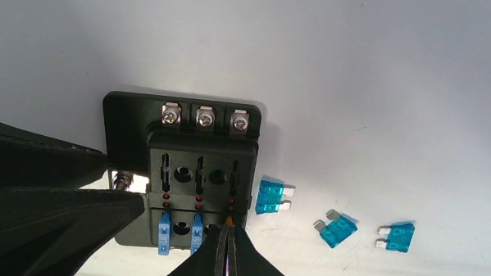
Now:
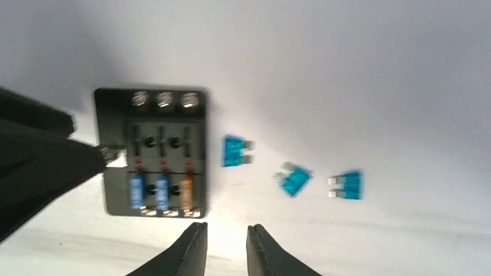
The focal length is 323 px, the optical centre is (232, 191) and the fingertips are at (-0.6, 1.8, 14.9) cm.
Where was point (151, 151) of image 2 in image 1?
[184, 185]
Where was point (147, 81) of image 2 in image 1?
[176, 88]
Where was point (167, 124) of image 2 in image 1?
[208, 154]
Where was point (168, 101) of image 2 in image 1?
[208, 121]
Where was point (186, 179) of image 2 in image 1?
[226, 220]
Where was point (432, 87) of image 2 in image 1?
out of view
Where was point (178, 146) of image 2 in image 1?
[220, 182]
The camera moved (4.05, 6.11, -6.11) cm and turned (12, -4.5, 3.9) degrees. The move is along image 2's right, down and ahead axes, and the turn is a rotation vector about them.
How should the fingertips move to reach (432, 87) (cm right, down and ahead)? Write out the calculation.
Same point in image 1: out of view, so can't triangulate
Estimated depth: about 19.1 cm
Right of the camera: about 12.0 cm
Down from the camera: about -6.3 cm
From the fingertips = (right, down, depth) - fingertips = (12.0, -6.3, 19.1) - (-0.6, 1.8, 14.9) = (12.6, -8.1, 4.2) cm
Between the fingers? no
